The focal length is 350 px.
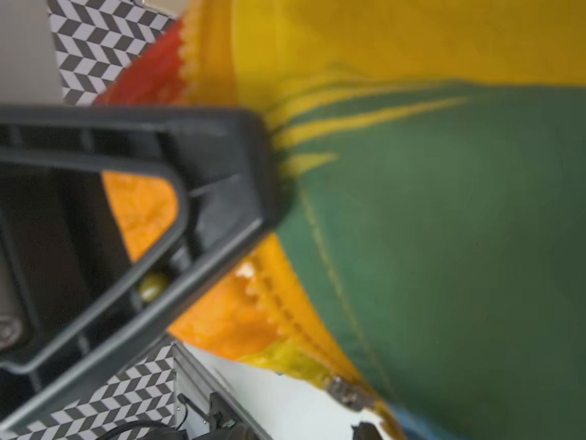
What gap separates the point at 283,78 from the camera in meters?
0.051

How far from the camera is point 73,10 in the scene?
1.991 feet

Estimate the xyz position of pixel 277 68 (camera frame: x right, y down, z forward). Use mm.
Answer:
(-2, -20, 51)

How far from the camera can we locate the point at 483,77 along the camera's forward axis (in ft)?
0.180

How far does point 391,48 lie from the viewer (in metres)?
0.053

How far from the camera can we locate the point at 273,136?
0.164 feet

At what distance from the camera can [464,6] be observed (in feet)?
0.191

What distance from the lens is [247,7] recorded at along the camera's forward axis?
5.3 cm

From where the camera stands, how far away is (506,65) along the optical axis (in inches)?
2.30

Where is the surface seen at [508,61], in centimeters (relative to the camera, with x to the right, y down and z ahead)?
(3.5, -2.4, 5.9)
